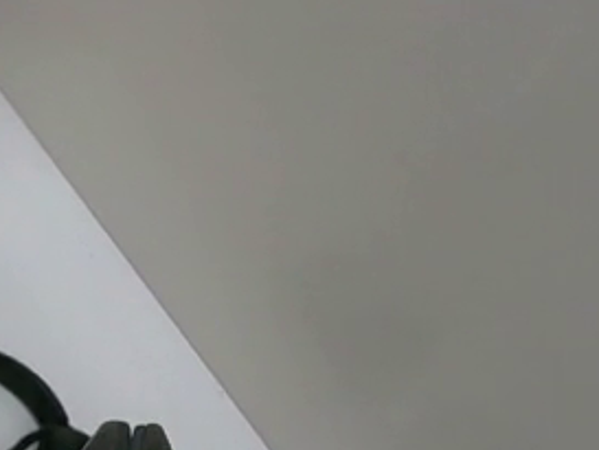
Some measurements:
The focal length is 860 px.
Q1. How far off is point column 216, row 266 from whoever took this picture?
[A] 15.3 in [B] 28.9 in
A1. [B]

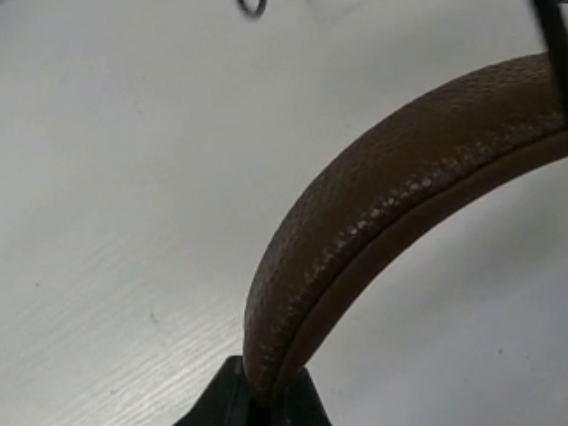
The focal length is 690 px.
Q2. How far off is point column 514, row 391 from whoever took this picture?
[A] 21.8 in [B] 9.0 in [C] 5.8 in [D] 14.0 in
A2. [D]

